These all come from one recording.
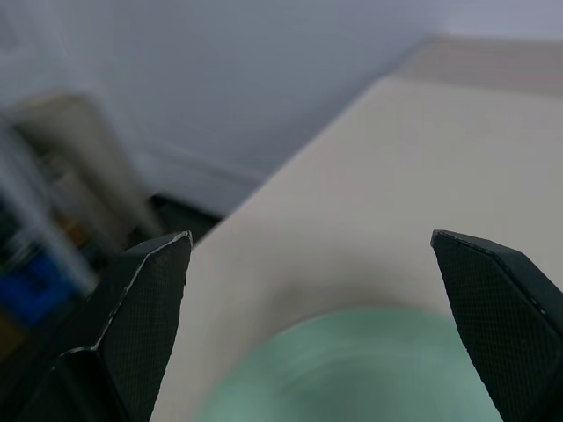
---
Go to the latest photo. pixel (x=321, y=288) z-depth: 0.206m.
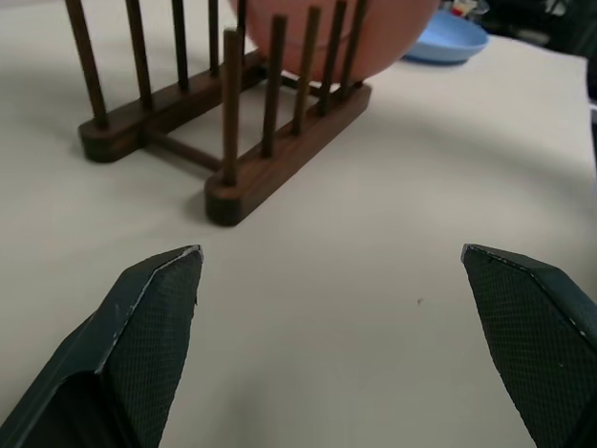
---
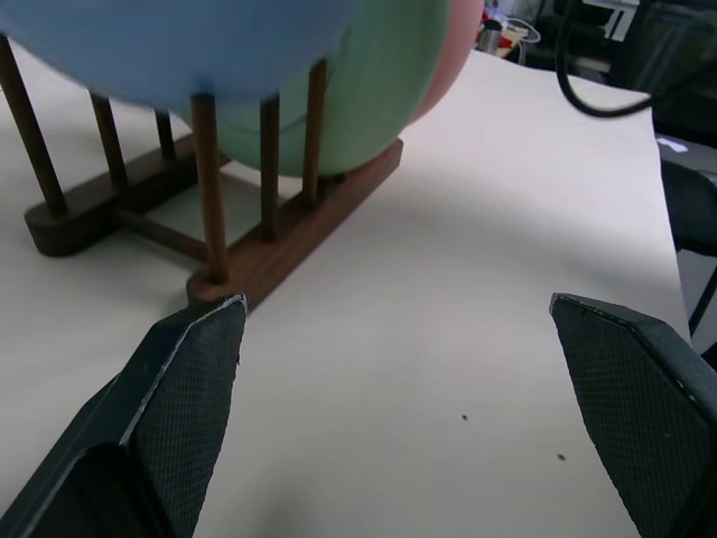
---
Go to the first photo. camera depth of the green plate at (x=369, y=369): 0.169m.
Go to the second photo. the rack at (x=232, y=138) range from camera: 0.187m.
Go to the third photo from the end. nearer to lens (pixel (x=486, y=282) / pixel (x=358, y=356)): Pixel (x=486, y=282).
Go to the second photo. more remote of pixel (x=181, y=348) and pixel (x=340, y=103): Pixel (x=340, y=103).
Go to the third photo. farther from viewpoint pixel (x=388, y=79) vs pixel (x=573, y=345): Pixel (x=388, y=79).
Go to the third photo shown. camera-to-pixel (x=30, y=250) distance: 0.217m.
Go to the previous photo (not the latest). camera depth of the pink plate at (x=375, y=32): 0.271m.
